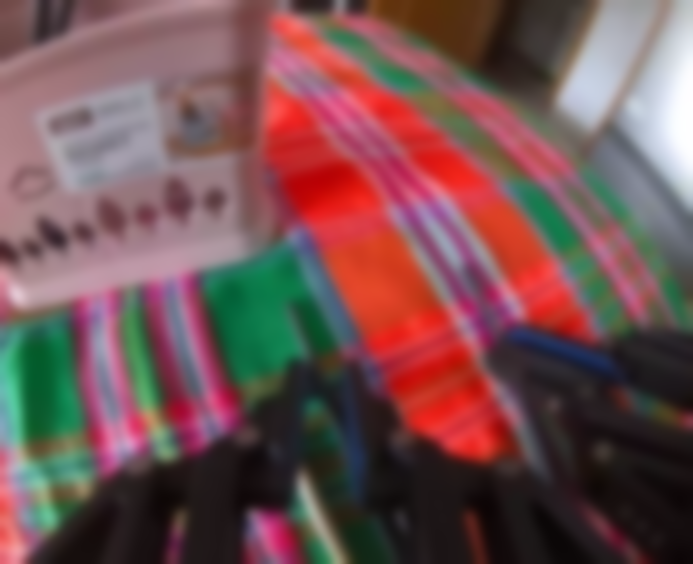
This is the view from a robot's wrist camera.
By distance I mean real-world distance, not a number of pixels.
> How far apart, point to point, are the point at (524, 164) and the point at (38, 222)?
29.8 cm
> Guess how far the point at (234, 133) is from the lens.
10.0 cm
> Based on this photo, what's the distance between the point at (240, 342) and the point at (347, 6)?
124.8 cm
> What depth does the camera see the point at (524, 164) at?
23.3 cm
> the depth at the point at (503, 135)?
25.0 cm
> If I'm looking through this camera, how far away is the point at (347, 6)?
91.1 cm
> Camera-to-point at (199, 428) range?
10.7 cm
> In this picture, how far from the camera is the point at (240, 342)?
12.7 cm
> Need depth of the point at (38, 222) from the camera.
8.9 cm
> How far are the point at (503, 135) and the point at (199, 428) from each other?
29.1 cm
